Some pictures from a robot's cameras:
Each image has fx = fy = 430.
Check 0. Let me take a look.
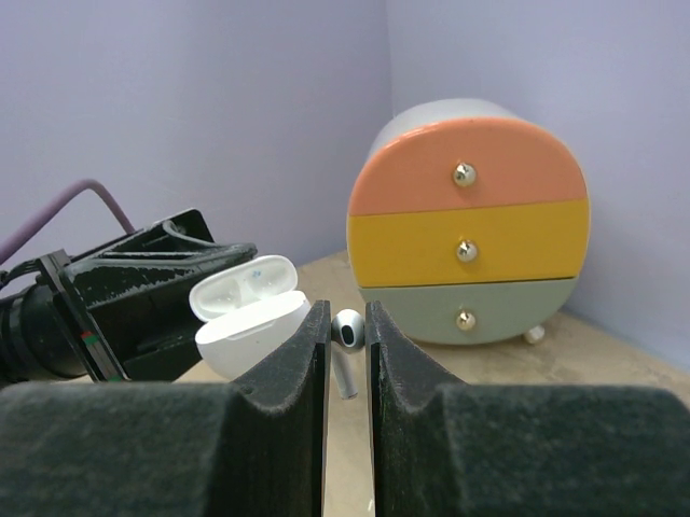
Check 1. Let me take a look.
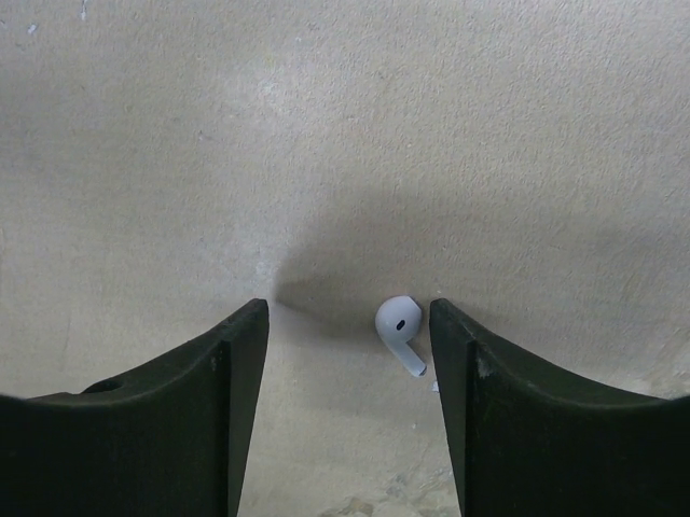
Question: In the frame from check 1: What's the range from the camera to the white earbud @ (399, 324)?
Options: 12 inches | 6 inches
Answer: 6 inches

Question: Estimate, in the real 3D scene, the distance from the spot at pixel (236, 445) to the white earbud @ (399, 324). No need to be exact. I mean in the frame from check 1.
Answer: 3 inches

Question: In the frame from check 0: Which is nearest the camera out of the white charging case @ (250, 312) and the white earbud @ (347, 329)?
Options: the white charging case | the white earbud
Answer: the white earbud

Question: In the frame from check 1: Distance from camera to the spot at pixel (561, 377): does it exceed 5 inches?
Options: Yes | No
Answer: No

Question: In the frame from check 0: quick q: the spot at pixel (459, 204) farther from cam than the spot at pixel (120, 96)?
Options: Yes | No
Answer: No

